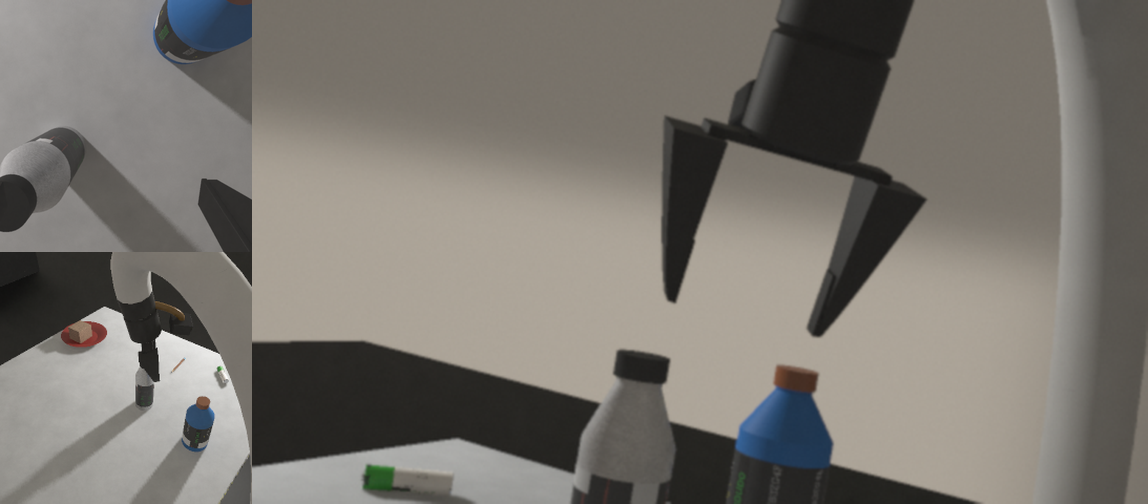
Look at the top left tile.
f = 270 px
Determine the left-right offset of the bottle located at [39, 174] from the fingertips. Roughly is fine.
left by 4 cm
Along the tool's pointing axis, how far past the tip is the bottle located at [39, 174]? Roughly is fine.
5 cm
